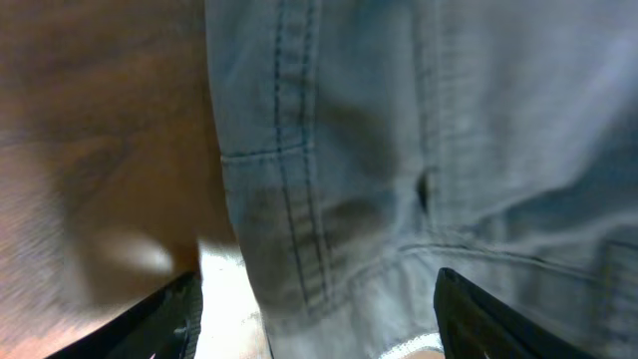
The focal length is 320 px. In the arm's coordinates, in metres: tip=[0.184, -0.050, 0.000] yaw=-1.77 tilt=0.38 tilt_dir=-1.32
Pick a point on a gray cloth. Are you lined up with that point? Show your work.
Gray cloth: pixel (426, 121)
Spot straight below the gripper: (301, 271)
Error right in the image ≈ 0.045 m
Error up in the image ≈ 0.048 m
Image right, in the arm's axes = (cos(yaw), sin(yaw)) = (cos(-1.77), sin(-1.77)) = (-0.198, -0.980)
Image up, in the arm's axes = (-sin(yaw), cos(yaw)) = (0.980, -0.198)
Move = error right · image right + error up · image up = 0.045 · (-0.198, -0.980) + 0.048 · (0.980, -0.198) = (0.038, -0.054) m
Target = tip + move = (0.184, -0.050) + (0.038, -0.054) = (0.222, -0.104) m
Distance to move = √(0.038² + (-0.054)²) = 0.066 m
Lined up (within 0.02 m)? 0.066 ≥ 0.02, so no
